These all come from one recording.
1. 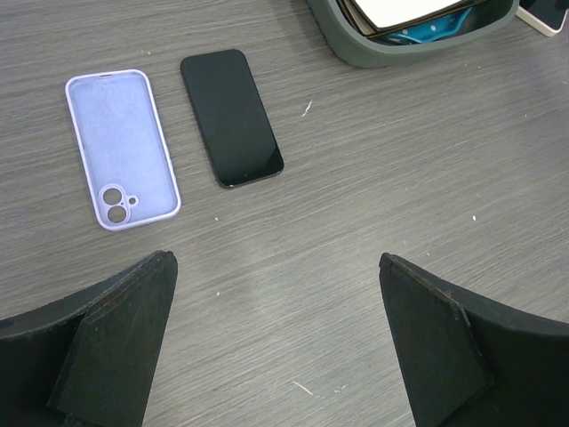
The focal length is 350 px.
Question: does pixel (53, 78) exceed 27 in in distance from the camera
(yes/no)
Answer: no

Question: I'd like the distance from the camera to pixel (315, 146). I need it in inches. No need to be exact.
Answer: The camera is 15 in from pixel (315, 146).

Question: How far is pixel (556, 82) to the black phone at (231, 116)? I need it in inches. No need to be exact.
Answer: Around 18 in.

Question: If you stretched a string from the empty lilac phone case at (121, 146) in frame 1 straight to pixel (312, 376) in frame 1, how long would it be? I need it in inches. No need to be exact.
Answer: roughly 12 in

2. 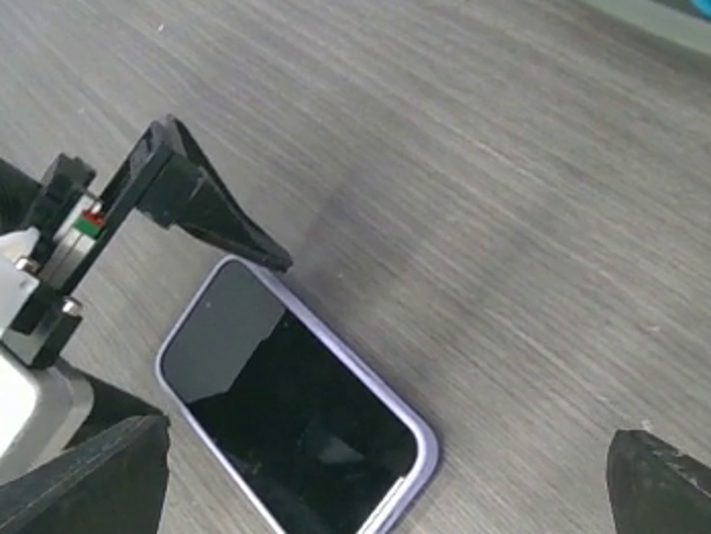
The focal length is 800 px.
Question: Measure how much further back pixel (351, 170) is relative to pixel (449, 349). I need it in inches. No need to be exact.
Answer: Close to 2 in.

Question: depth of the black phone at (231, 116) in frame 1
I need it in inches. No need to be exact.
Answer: About 14 in from the camera.

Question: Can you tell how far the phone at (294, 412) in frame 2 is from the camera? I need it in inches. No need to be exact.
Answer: About 13 in from the camera.

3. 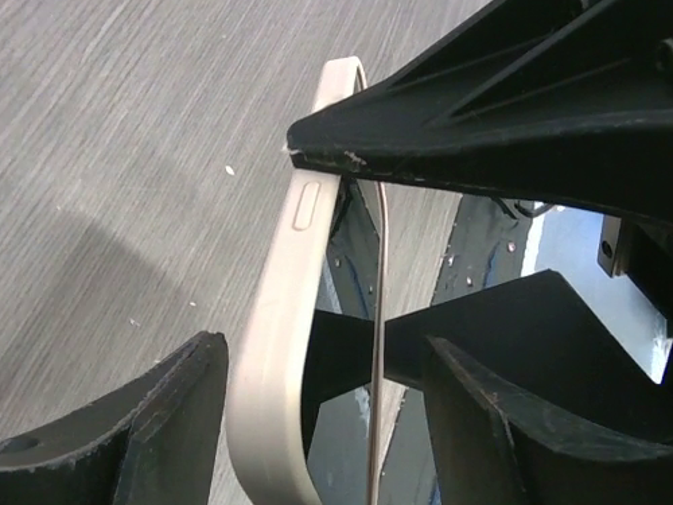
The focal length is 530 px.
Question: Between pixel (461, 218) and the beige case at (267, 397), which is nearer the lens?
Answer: It's the beige case at (267, 397).

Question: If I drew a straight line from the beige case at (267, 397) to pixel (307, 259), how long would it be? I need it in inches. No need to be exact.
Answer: Roughly 1 in in a straight line.

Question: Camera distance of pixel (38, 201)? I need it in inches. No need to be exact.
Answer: Depth: 9 in.

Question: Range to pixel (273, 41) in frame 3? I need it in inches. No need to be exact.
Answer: It's roughly 13 in from the lens.

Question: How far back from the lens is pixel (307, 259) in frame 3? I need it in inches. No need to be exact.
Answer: About 4 in.

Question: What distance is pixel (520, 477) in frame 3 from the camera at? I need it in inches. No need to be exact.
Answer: 3 in or so.

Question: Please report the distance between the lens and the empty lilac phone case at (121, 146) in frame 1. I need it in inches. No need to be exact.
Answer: The depth is 13 in.

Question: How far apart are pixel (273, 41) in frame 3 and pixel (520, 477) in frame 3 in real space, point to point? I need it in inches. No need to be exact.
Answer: Best guess: 13 in.

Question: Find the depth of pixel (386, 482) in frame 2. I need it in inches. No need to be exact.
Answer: Its depth is about 12 in.

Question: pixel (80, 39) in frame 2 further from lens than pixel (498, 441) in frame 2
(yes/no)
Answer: yes

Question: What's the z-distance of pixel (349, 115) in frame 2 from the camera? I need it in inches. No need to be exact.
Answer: 15 in, roughly.

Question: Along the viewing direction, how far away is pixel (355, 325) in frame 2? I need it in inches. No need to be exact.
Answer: Maybe 14 in.

